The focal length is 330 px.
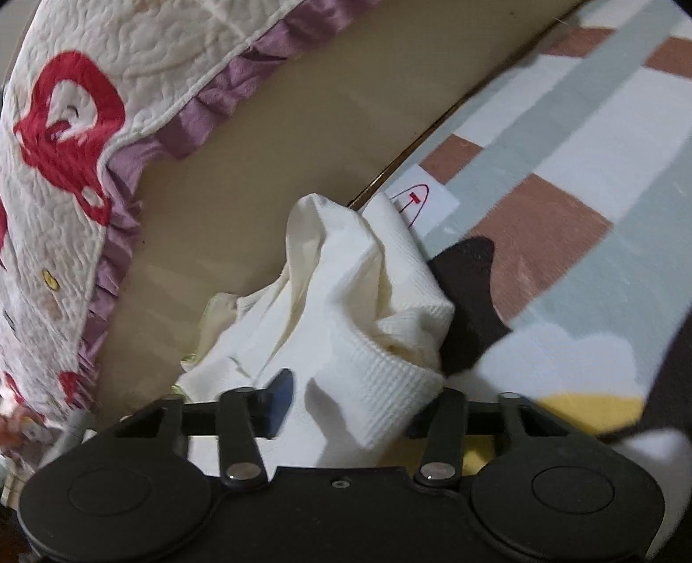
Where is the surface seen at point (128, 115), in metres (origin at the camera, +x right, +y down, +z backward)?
(-0.227, -0.180, -0.257)

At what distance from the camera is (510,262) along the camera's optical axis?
0.470 ft

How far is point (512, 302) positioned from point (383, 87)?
252mm

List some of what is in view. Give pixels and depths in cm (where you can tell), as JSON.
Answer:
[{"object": "white paper slip", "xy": [427, 198], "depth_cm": 23.3}, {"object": "quilted spread", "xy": [70, 141]}]

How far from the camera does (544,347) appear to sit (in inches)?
4.15

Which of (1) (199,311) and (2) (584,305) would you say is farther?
(1) (199,311)

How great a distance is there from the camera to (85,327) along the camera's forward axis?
40.5 cm

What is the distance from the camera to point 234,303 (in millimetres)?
408

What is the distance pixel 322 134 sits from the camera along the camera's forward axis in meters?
0.30

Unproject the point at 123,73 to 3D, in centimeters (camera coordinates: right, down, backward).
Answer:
(-23.1, -22.6, -23.4)

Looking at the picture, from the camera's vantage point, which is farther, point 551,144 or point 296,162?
point 296,162

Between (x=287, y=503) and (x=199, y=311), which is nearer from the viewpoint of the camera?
(x=287, y=503)

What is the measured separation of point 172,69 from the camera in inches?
9.55

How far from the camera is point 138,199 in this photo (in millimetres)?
325

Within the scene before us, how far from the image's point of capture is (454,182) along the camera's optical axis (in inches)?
8.60

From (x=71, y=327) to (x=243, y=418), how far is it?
0.54 metres

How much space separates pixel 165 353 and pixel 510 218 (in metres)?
0.51

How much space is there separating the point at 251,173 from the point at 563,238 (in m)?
0.29
